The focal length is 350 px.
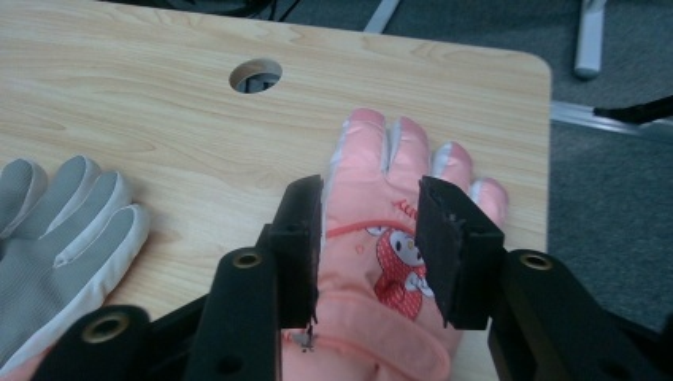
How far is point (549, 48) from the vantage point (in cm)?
119.8

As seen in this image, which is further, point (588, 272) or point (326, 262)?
point (588, 272)

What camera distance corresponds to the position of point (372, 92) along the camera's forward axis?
0.293 meters

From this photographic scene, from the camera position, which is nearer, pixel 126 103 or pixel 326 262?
pixel 326 262

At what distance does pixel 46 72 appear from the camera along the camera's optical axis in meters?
0.354

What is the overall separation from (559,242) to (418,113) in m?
0.749

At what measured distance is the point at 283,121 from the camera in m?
0.284

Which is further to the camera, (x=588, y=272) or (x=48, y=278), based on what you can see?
(x=588, y=272)

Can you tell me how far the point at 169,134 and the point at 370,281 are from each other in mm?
221

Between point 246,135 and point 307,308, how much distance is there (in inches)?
8.75

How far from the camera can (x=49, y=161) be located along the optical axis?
283mm

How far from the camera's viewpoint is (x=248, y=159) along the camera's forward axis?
26.5cm

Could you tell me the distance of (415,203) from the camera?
0.180m

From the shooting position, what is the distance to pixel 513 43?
1.231m

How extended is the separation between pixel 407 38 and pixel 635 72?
3.930 feet

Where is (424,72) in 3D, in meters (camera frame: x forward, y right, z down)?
(0.302, 0.078, -0.103)

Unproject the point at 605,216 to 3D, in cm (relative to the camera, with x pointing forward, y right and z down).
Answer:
(84.7, 66.8, 6.6)

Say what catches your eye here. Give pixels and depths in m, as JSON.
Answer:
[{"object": "grey palm", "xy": [64, 230], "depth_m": 0.210}]
